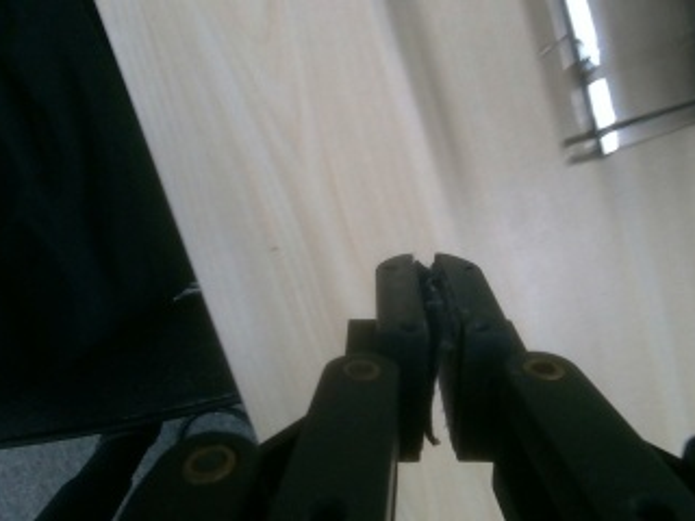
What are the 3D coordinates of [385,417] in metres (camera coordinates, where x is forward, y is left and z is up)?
(0.060, -0.005, -0.020)

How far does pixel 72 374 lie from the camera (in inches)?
15.51

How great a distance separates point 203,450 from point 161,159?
0.585ft

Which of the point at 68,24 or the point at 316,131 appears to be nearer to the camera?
the point at 316,131

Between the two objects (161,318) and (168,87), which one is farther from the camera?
(161,318)

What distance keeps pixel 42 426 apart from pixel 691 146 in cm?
51.5

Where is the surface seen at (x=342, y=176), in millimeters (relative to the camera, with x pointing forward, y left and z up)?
(209, 2, 37)

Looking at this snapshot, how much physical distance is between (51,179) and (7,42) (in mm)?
76

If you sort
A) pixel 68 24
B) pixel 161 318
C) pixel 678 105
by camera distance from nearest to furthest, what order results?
pixel 678 105
pixel 68 24
pixel 161 318

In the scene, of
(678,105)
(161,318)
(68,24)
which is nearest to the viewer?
(678,105)

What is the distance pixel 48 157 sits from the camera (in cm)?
28.5

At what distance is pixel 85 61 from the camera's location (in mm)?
277

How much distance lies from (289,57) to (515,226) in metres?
0.123

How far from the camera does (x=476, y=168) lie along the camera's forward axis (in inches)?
8.10

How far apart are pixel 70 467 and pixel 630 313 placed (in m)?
1.055

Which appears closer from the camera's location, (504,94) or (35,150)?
(504,94)

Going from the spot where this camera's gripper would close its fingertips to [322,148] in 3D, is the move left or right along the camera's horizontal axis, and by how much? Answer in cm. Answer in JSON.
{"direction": "left", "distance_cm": 2.7}

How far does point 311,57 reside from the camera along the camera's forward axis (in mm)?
202

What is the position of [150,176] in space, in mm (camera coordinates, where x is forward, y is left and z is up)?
(299, 120, 52)

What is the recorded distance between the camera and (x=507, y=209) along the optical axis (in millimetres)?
208

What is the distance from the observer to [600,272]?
0.210 m

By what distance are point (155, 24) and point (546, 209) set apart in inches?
7.35

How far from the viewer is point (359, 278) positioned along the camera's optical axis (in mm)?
215

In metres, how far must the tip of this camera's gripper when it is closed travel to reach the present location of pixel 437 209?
0.105

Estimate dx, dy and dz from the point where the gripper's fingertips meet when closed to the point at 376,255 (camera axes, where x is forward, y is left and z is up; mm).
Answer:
(101, 3, 9)

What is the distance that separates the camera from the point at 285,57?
0.203 metres

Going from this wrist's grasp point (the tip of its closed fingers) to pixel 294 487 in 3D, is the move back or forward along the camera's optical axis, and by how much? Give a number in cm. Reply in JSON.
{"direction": "back", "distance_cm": 6.1}
